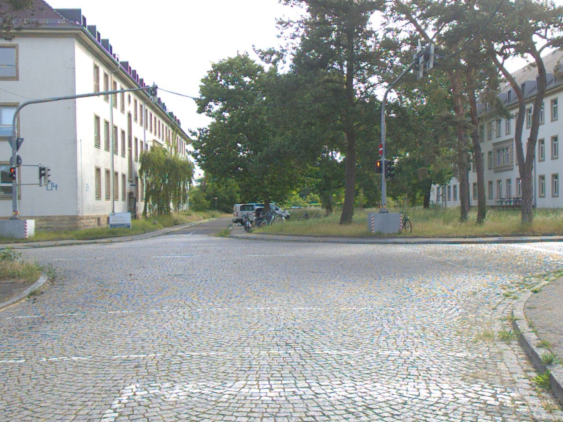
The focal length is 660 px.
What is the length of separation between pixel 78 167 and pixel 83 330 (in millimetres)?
34643

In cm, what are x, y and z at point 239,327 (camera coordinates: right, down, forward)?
(-53, 140, 832)

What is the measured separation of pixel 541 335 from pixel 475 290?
15.0ft

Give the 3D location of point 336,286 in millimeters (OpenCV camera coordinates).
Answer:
(1039, 1367, 12429)

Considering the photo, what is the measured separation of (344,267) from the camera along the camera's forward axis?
54.4ft

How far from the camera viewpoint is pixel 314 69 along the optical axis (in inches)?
1409

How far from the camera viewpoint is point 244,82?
165 feet

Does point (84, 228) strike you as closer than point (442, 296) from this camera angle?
No

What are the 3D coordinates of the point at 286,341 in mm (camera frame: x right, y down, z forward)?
(62, 1407, 7425)

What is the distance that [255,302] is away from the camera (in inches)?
411

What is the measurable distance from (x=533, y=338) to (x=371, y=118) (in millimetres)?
27520

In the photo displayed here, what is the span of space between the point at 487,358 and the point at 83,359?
164 inches

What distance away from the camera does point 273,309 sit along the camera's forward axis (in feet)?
32.1

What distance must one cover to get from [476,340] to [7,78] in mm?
39854

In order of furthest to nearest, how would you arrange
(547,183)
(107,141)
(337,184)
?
1. (337,184)
2. (547,183)
3. (107,141)

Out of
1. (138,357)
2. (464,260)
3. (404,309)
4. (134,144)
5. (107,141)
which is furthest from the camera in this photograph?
(134,144)

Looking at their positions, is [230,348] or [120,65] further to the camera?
[120,65]

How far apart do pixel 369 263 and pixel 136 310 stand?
8.67 meters

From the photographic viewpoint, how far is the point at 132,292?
1221 centimetres

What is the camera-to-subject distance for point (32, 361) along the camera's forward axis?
6928mm

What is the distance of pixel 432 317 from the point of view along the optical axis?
9.07 metres

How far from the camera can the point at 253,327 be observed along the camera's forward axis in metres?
8.36

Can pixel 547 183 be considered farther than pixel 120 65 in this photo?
Yes
